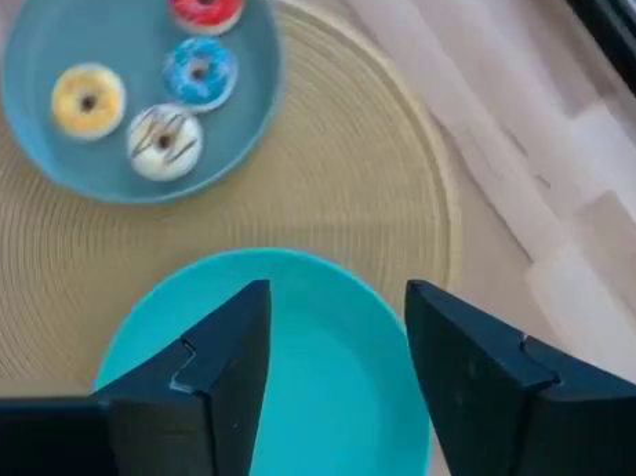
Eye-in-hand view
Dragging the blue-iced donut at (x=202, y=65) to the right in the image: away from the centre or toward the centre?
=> toward the centre
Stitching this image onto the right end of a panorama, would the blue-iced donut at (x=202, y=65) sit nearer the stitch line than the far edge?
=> yes
